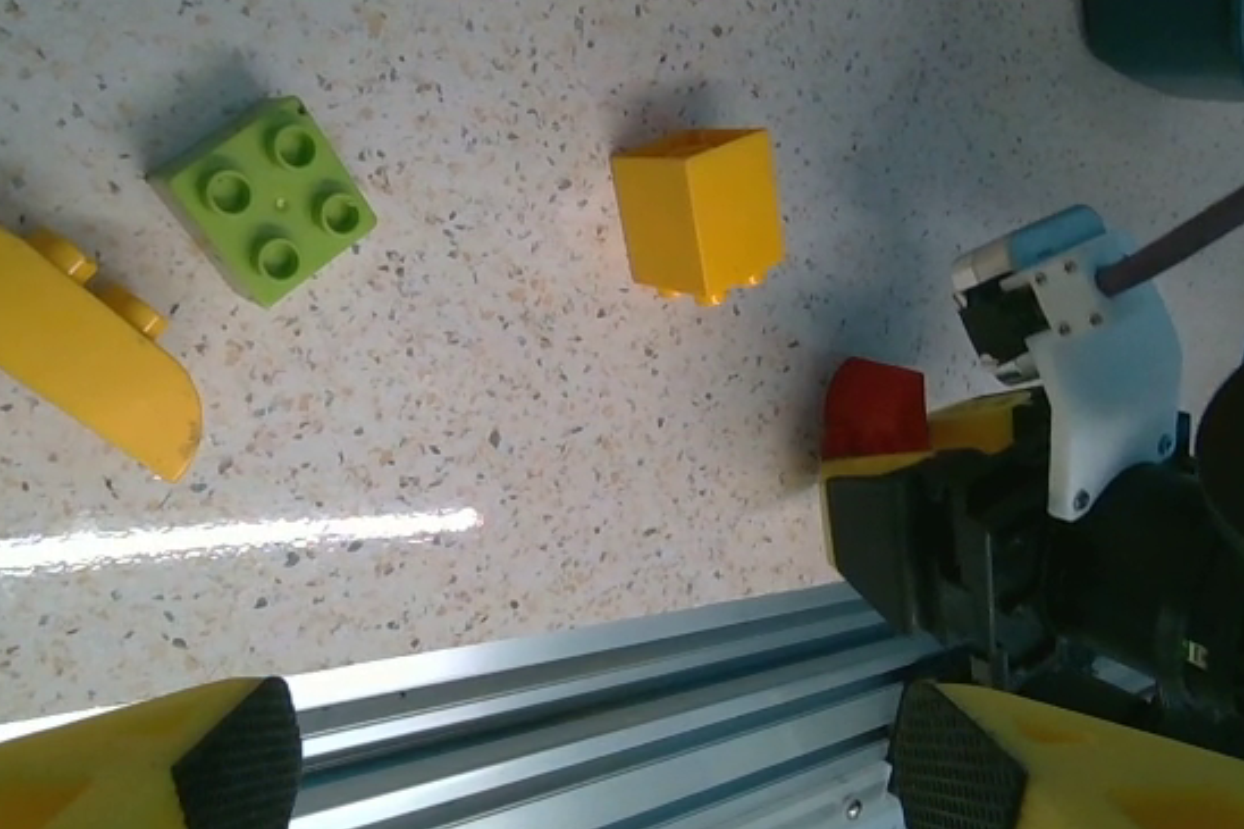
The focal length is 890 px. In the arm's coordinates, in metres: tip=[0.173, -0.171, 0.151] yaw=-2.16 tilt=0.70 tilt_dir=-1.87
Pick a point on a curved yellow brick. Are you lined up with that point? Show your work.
Curved yellow brick: at (3, 294)
Where the gripper would land if lowered straight down: (210, 415)
Gap right in the picture ≈ -0.038 m
Gap up in the picture ≈ 0.035 m
Picture right, in the arm's axes = (cos(yaw), sin(yaw)) = (cos(-2.16), sin(-2.16)) = (-0.556, -0.831)
Picture up, in the arm's axes = (-sin(yaw), cos(yaw)) = (0.831, -0.556)
Move = gap right × picture right + gap up × picture up = -0.038 × (-0.556, -0.831) + 0.035 × (0.831, -0.556) = (0.050, 0.012) m
Goal = tip + move = (0.173, -0.171) + (0.050, 0.012) = (0.223, -0.159) m
Distance to move = √(0.050² + 0.012²) = 0.051 m
Lined up (within 0.02 m)? 0.051 ≥ 0.02, so no
